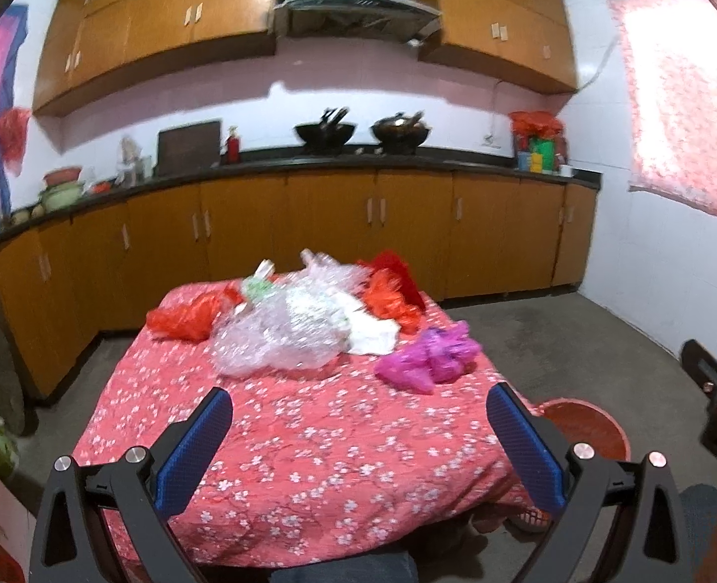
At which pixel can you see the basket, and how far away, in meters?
[585, 430], 0.544 meters

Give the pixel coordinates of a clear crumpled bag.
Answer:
(282, 335)

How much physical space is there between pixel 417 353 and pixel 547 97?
8.323ft

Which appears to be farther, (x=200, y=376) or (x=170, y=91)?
(x=170, y=91)

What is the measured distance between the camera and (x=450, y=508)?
243 mm

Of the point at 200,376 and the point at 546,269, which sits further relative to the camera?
the point at 546,269

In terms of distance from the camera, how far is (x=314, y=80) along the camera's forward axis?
1.490 metres

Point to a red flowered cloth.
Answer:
(312,439)

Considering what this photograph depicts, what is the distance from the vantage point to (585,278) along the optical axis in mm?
1721

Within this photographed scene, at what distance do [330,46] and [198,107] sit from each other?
875 mm

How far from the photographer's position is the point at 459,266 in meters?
1.506

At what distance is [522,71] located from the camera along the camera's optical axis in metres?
1.400

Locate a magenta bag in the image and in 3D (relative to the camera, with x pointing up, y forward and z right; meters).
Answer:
(428, 360), at (-0.081, 0.351, 0.084)

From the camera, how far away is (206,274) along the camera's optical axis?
1256 millimetres

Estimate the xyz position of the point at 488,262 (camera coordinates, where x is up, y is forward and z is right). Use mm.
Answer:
(156, 1531, 694)

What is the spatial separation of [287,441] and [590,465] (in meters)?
0.276

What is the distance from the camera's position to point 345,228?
1.315 metres

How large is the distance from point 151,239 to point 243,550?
52.75 inches

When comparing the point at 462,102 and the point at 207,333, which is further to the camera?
the point at 462,102

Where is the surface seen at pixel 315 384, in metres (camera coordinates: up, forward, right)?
(-0.112, 0.356, -0.052)

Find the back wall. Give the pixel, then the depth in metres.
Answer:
(361,86), 1.554 metres

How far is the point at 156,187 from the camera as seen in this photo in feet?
3.459
